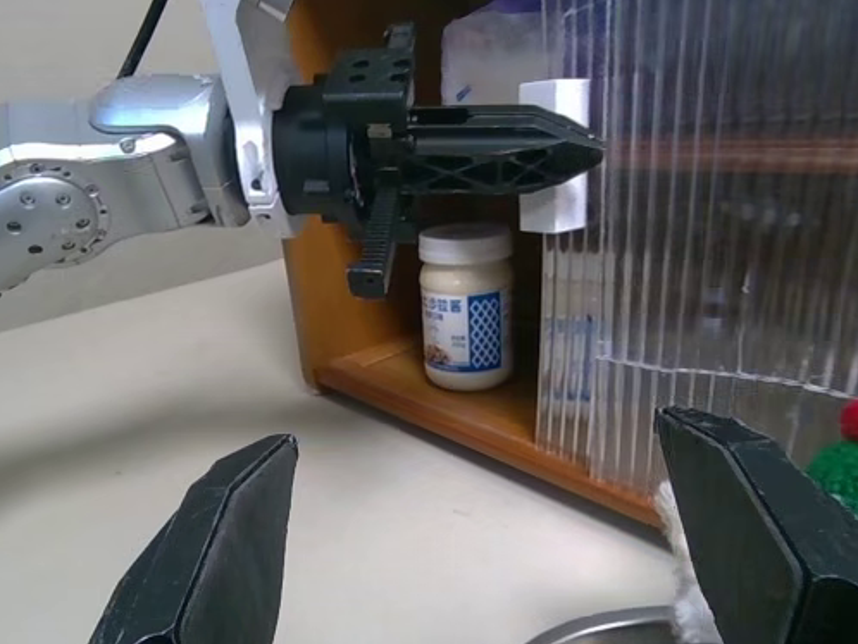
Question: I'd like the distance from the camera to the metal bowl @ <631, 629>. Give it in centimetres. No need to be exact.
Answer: 23

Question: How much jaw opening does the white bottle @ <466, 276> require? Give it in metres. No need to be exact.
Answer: 0.05

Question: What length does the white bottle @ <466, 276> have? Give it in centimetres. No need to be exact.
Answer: 9

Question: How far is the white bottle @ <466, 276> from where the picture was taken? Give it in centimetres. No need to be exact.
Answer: 37

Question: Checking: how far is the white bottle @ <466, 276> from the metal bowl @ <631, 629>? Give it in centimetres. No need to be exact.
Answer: 21

